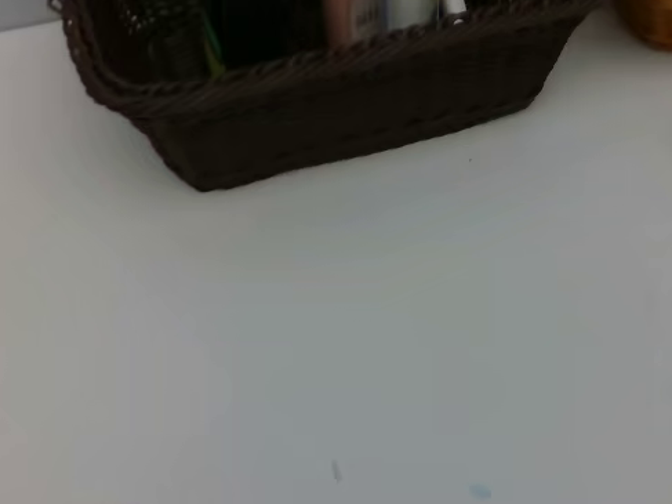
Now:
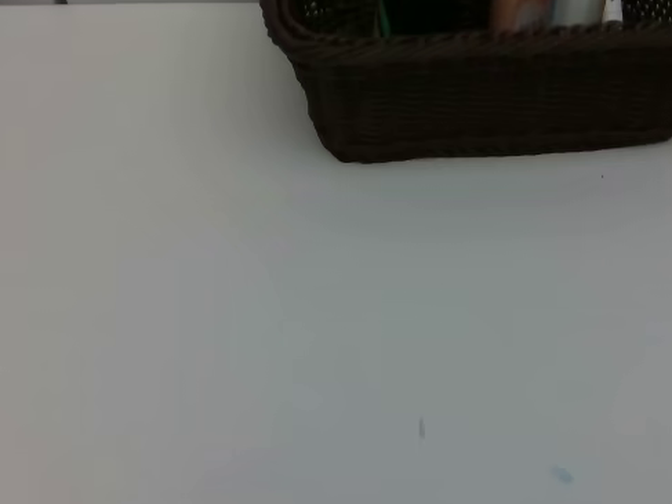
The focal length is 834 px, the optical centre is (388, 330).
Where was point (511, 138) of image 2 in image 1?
[371, 138]
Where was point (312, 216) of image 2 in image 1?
[181, 260]
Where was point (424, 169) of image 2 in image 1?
[288, 184]
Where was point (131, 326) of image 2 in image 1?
[14, 424]
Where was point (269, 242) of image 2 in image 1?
[142, 299]
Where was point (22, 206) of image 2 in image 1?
out of view
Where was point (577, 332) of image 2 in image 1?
[467, 337]
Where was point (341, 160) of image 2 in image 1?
[200, 190]
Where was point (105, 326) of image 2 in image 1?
out of view
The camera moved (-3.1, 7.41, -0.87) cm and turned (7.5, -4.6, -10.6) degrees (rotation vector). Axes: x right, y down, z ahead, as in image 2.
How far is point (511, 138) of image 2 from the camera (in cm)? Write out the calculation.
In image 1: (371, 138)
Lens distortion: small
Without the rotation = (371, 138) rotated by (-7.5, 4.6, 10.6) degrees = (462, 256)
Parallax in y = 256 − 138 = 118 px
Pixels from centre = 256 − 330 = -74 px
Depth = (focal length × move down − pixels from centre × move ahead) ÷ parallax = (834 × 7.41 − (-74) × (-0.87)) ÷ 118 = (6179.94 − 64.38) ÷ 118 = 6115.56 ÷ 118 = 51.8 cm
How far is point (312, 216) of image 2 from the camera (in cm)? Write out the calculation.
In image 1: (181, 260)
Lens distortion: small
Without the rotation = (181, 260) rotated by (-7.5, 4.6, 10.6) degrees = (257, 339)
Parallax in y = 339 − 216 = 123 px
Pixels from centre = 339 − 330 = 9 px
Depth = (focal length × move down − pixels from centre × move ahead) ÷ parallax = (834 × 7.41 − 9 × (-0.87)) ÷ 123 = (6179.94 − (-7.83)) ÷ 123 = 6187.77 ÷ 123 = 50.3 cm
